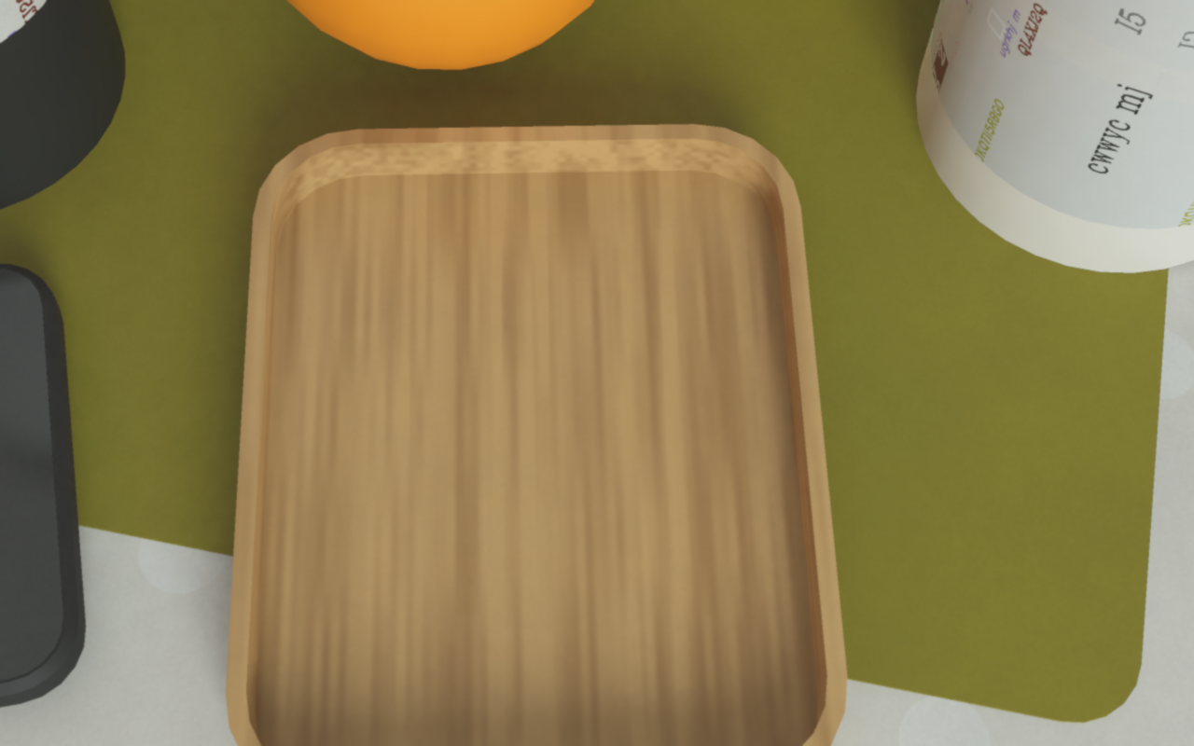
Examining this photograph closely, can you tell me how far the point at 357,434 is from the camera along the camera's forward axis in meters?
0.30

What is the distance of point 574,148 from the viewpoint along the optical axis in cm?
32.0

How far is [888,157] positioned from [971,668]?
0.316 feet

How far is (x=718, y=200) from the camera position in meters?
0.32

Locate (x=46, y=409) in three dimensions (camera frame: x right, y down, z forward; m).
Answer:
(-0.089, 0.006, 0.297)

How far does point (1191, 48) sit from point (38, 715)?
0.657 ft

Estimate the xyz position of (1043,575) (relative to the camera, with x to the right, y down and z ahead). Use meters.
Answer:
(0.072, 0.033, 0.297)

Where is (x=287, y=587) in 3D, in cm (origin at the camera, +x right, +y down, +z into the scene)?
(-4.9, 3.4, 29.0)

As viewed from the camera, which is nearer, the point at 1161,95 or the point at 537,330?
the point at 1161,95

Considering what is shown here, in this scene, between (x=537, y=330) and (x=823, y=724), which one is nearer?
(x=823, y=724)

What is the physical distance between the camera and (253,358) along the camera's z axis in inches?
11.69

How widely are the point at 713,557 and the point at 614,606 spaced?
0.059 ft

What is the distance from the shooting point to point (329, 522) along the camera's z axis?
29.5 cm

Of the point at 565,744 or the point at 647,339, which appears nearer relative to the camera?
the point at 565,744

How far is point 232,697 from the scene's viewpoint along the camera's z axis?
0.27m

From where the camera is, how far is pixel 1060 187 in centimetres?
30.5

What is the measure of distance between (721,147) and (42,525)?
0.425 ft

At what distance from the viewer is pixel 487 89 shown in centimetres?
33.7

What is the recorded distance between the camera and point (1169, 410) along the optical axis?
0.31 meters

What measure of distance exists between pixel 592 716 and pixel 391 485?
50 mm

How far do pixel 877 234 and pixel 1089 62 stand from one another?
0.191 ft
